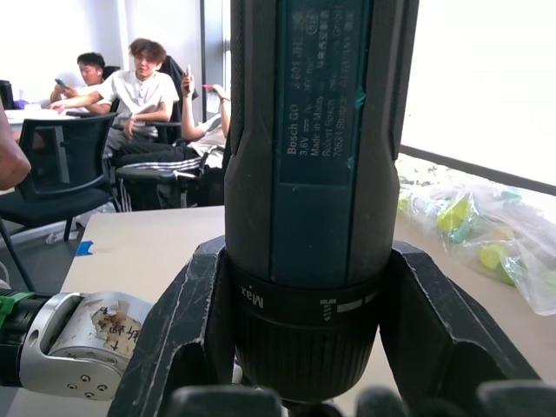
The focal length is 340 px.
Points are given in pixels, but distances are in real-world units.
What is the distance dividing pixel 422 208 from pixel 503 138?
45.1 cm

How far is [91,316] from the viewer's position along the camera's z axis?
0.22 metres

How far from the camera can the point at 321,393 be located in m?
0.08

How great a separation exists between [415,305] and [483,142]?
102.1 centimetres

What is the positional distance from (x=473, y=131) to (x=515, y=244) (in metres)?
0.57

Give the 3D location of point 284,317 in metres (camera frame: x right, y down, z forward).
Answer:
(0.001, 0.023, 0.070)

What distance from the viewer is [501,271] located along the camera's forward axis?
46.4cm

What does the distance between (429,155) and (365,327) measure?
1082 millimetres

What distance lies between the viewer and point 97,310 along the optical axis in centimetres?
22.0

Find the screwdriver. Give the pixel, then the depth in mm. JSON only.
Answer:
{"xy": [313, 173], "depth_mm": 62}

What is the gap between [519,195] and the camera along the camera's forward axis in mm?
618

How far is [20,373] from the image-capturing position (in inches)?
7.94

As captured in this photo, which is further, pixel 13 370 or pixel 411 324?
pixel 13 370

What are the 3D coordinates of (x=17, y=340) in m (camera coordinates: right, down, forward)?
(-0.160, 0.081, 0.204)

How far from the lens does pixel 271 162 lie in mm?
62

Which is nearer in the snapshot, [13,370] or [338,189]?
[338,189]

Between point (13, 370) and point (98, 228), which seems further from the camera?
point (98, 228)

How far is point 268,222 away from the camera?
65mm
